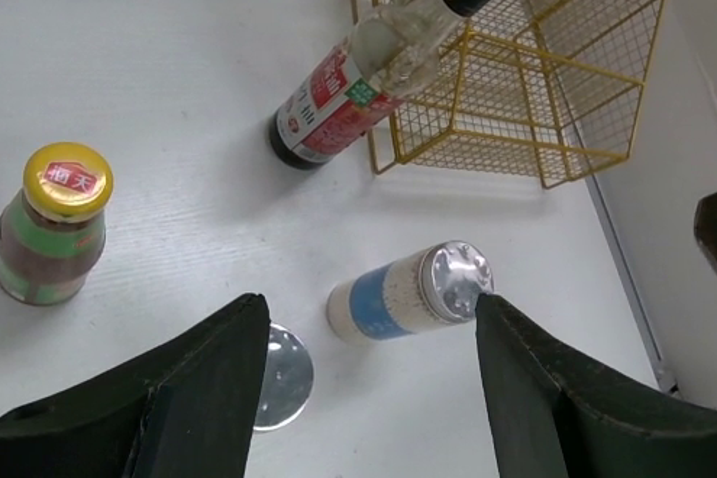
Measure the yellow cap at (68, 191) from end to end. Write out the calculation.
True size: about 3.3 cm
Edges: (68, 142), (68, 220)
Apparent size = 220 - 142 = 78 px
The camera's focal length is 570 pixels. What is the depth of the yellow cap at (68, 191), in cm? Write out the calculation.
Distance from the camera = focal length * true size / apparent size = 570 * 3.3 / 78 = 24.1 cm
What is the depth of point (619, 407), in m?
0.073
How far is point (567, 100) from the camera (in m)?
0.798
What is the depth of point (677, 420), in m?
0.065
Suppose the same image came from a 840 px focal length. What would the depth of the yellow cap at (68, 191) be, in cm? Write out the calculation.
Distance from the camera = focal length * true size / apparent size = 840 * 3.3 / 78 = 35.5 cm
